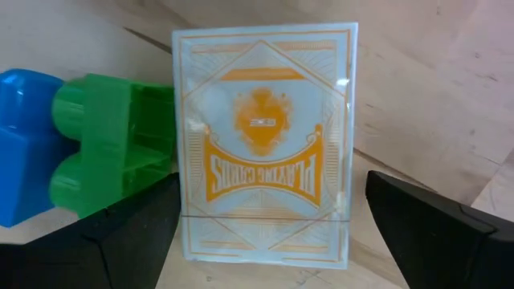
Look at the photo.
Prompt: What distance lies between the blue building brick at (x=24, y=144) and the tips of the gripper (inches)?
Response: 3.8 in

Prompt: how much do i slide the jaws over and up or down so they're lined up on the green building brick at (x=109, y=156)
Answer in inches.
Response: 2.4 in to the left / 0.8 in up

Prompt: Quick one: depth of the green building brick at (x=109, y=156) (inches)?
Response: 3.6 in

